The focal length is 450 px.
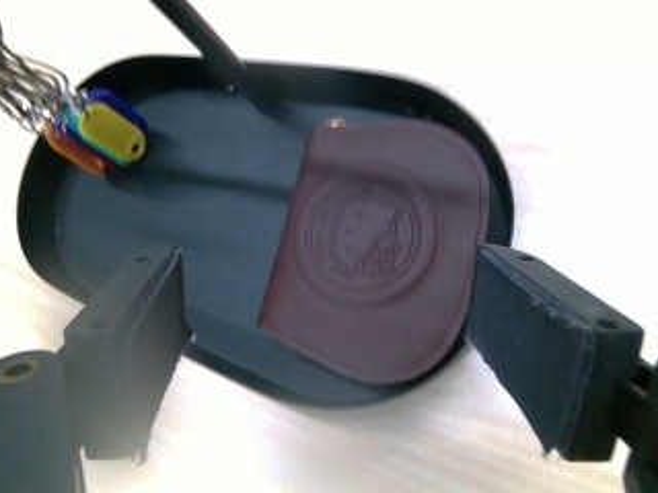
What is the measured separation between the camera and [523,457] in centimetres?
17.6

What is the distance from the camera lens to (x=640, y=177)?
0.621 feet

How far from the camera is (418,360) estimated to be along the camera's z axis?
17.0 centimetres

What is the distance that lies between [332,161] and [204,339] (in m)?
0.115

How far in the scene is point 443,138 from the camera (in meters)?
0.182

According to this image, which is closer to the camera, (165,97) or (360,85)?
(360,85)

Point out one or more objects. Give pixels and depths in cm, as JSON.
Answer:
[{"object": "brown leather pouch", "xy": [377, 255], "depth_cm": 18.2}]

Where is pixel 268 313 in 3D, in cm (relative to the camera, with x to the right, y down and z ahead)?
(-2.7, 2.9, 19.4)

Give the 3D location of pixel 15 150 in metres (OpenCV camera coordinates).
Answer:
(-0.250, -0.076, 0.333)

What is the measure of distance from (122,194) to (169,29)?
12.6 cm

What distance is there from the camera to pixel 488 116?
0.216 meters

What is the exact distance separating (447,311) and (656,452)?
0.343 feet

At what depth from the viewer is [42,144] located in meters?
0.282

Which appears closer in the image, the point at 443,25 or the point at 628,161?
the point at 628,161

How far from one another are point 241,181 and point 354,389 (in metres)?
0.127

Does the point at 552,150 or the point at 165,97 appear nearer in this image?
the point at 552,150

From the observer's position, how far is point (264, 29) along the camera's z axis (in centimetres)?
27.6

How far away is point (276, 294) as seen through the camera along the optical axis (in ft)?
0.635
